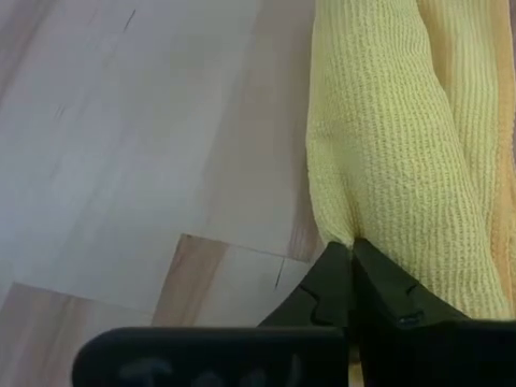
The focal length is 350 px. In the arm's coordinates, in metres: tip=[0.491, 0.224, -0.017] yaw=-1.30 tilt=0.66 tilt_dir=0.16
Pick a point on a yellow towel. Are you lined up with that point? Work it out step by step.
Yellow towel: at (416, 184)
Where the gripper would land if it went straight down: (343, 253)
Error right in the picture: about 0.017 m
Error up in the picture: about 0.016 m
Picture right, in the arm's axes = (cos(yaw), sin(yaw)) = (cos(-1.30), sin(-1.30)) = (0.267, -0.964)
Picture up, in the arm's axes = (-sin(yaw), cos(yaw)) = (0.964, 0.267)
Move = error right * picture right + error up * picture up = 0.017 * (0.267, -0.964) + 0.016 * (0.964, 0.267) = (0.020, -0.012) m
New position = tip + move = (0.491, 0.224) + (0.020, -0.012) = (0.511, 0.212) m
Distance to move = sqrt(0.020^2 + (-0.012)^2) = 0.023 m
Lined up (within 0.02 m)? 0.023 >= 0.02, so no
